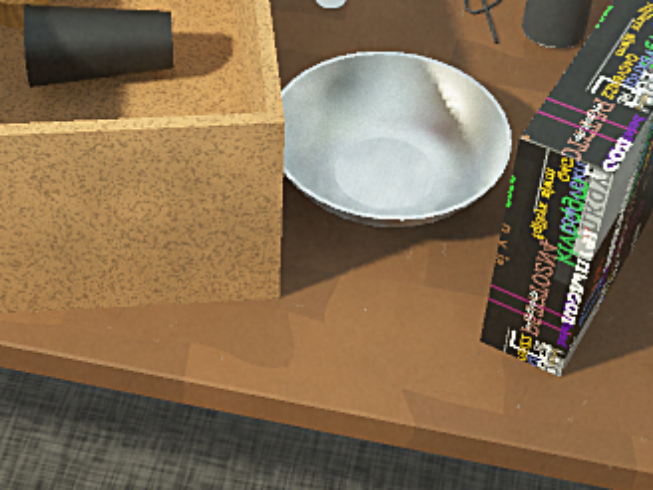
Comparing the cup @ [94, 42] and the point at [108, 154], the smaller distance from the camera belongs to the point at [108, 154].
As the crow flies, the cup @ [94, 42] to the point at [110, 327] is 247 mm.
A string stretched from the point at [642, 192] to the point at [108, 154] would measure 362 mm.
